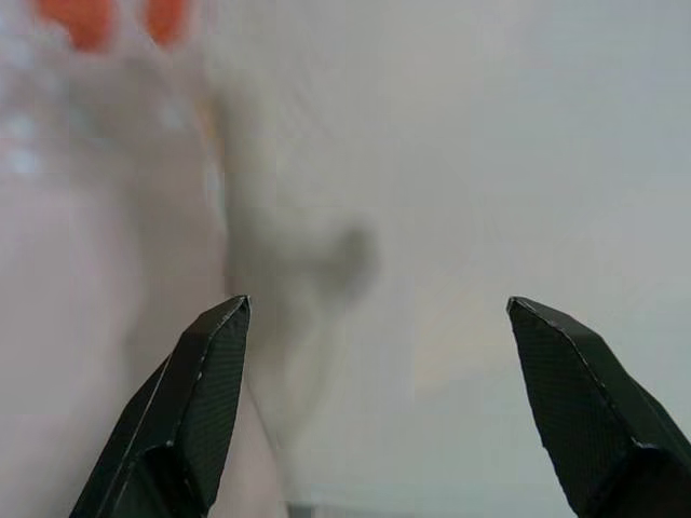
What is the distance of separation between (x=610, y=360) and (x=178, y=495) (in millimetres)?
78

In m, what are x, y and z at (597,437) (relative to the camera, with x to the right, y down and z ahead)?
(0.042, 0.031, 0.073)

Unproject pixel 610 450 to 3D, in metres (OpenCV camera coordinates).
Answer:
(0.042, 0.031, 0.069)

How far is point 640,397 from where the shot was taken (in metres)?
0.073

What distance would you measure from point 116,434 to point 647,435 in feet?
0.265

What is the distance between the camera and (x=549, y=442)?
9.0 centimetres

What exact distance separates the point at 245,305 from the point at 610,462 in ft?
0.262

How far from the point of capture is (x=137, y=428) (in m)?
0.067

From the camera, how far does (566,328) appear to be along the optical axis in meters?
0.085

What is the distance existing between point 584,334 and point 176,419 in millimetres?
75

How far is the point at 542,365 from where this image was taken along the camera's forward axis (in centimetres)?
9.4

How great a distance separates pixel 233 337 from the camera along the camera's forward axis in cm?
9.7

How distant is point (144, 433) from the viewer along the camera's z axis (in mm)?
67

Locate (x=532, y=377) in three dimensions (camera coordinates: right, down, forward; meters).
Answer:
(0.042, 0.028, 0.099)

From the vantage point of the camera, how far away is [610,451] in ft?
0.227

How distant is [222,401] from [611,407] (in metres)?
0.069

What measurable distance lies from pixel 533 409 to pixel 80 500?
0.286 ft

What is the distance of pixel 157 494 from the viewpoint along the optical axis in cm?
6.7
